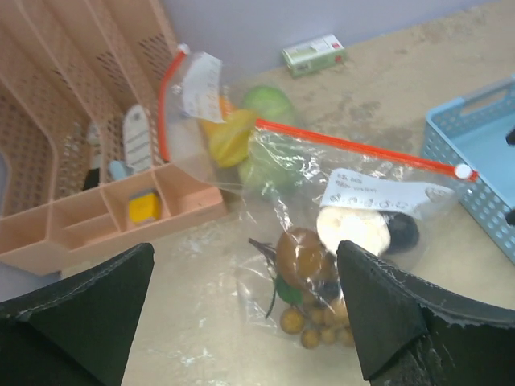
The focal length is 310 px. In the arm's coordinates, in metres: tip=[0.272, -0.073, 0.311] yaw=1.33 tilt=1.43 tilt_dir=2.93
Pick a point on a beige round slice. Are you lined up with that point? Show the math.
Beige round slice: pixel (349, 229)
Spot straight below the gripper: (295, 345)
Error right in the picture ~ 0.074 m
Error up in the picture ~ 0.094 m
Picture right, in the arm's axes = (cos(yaw), sin(yaw)) = (cos(1.33), sin(1.33)) = (0.238, 0.971)
Picture up, in the arm's axes = (-sin(yaw), cos(yaw)) = (-0.971, 0.238)
Move = error right * picture right + error up * picture up = 0.074 * (0.238, 0.971) + 0.094 * (-0.971, 0.238) = (-0.074, 0.094) m
Goal = tip + move = (0.272, -0.073) + (-0.074, 0.094) = (0.198, 0.021) m
Distance to move = sqrt((-0.074)**2 + 0.094**2) = 0.120 m
Lined up (within 0.02 m)? 0.120 >= 0.02, so no
